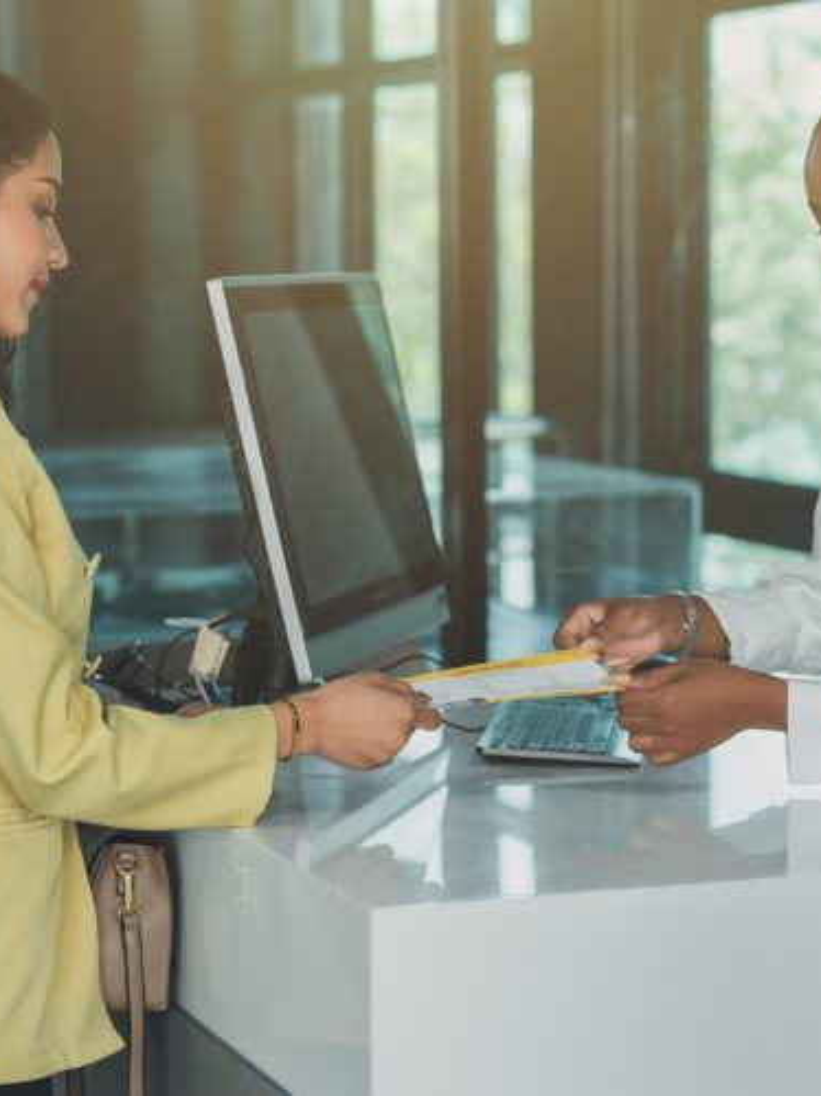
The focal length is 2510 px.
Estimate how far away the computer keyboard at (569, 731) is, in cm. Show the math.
Endpoints: (477, 748), (640, 757)
Real span: about 18.5 cm
Span in the image = sqrt((640 - 477)^2 + (757 - 748)^2) = 163 px
Depth = focal length * real span / span in the image = 2510 * 18.5 / 163 = 284.9 cm
